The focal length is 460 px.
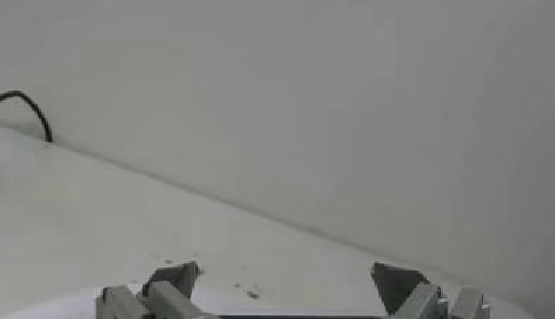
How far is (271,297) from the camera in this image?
41.8 cm

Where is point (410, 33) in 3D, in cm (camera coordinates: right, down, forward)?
(13.3, -12.6, 46.4)

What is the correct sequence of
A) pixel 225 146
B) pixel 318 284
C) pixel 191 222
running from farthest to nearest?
pixel 225 146 > pixel 191 222 > pixel 318 284

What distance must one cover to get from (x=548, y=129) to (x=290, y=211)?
0.927ft

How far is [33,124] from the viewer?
604 mm

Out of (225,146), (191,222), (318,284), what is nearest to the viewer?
(318,284)

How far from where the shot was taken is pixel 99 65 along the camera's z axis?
56.0 cm

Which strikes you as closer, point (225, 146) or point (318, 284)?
point (318, 284)

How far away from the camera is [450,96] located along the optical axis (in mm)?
471

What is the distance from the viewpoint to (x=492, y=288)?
1.693ft

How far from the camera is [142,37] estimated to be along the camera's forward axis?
53.7cm

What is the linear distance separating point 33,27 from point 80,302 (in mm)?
403

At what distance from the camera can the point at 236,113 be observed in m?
0.53

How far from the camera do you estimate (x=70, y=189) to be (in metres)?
0.50

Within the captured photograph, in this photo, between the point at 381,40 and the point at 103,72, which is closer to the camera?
the point at 381,40

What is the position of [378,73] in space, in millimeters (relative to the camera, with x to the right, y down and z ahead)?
(105, -89, 482)

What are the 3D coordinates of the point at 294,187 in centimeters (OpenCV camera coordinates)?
(1.9, 3.3, 54.0)

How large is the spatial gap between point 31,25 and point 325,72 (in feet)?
1.23

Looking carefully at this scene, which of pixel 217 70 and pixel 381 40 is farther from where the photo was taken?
pixel 217 70

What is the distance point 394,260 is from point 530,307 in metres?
0.15

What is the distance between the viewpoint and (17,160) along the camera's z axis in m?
0.53

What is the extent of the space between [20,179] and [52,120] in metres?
0.12

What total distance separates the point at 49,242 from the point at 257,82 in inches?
10.53
